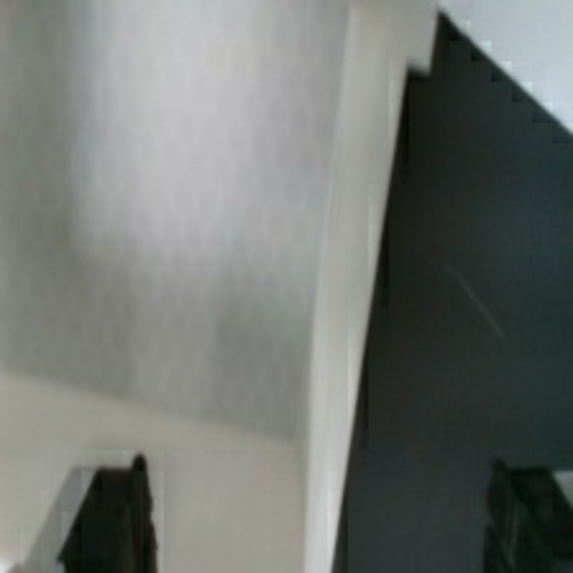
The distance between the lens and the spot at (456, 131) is 0.120 m.
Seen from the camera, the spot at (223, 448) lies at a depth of 0.142 m.
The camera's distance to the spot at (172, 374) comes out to 0.139 m.
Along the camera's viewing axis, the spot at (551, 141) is 0.121 m out.
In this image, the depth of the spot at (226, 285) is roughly 0.133 m.
